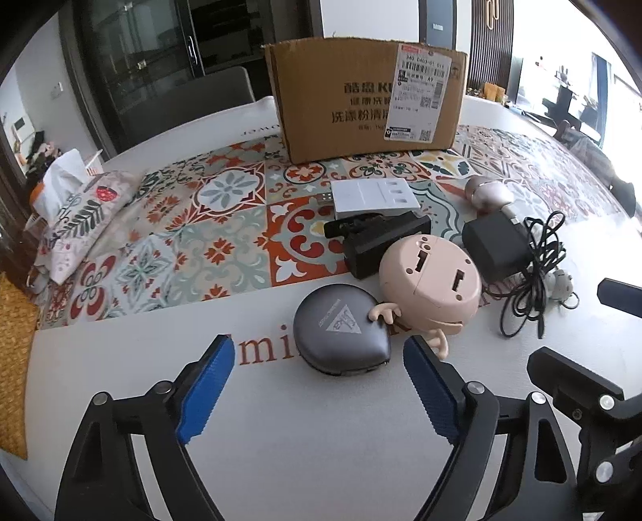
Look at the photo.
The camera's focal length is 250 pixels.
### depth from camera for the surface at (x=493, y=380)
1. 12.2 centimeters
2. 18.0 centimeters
1

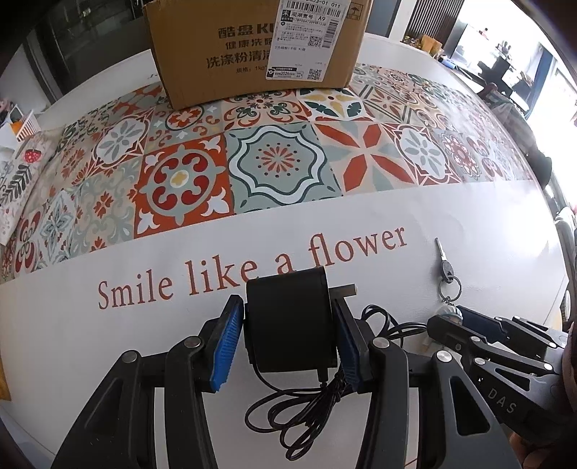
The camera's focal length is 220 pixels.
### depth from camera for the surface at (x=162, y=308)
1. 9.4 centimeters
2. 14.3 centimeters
2

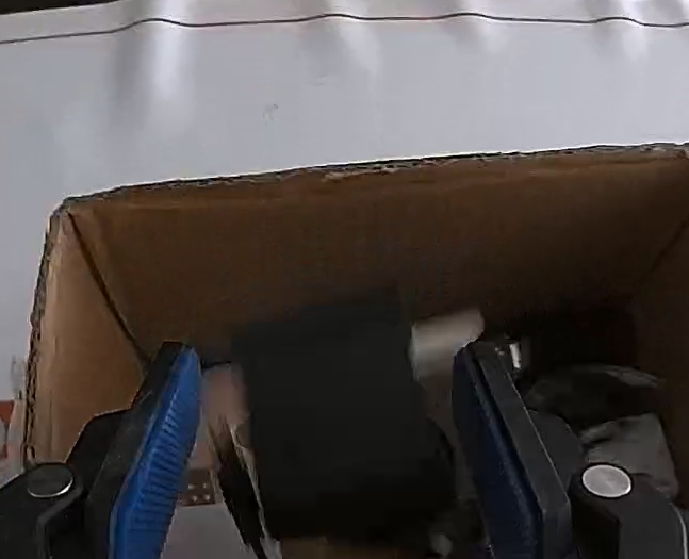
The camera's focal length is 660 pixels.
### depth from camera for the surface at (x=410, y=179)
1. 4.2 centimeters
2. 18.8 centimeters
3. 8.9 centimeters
2

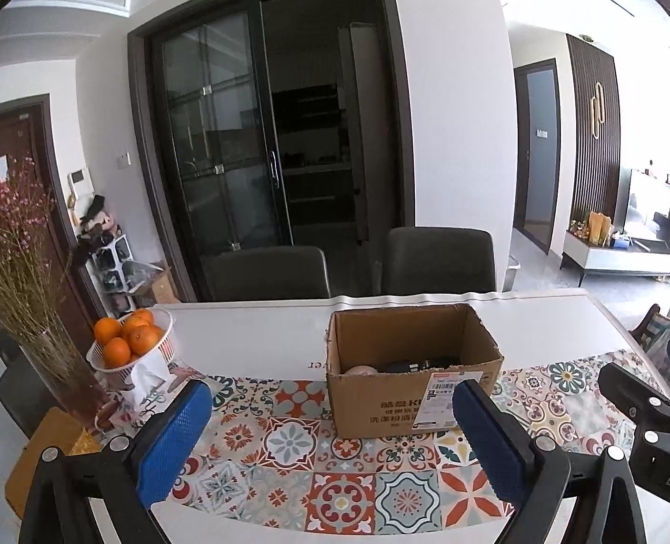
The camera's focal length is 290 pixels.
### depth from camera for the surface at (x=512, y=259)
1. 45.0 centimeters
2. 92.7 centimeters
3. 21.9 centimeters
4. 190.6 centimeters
4

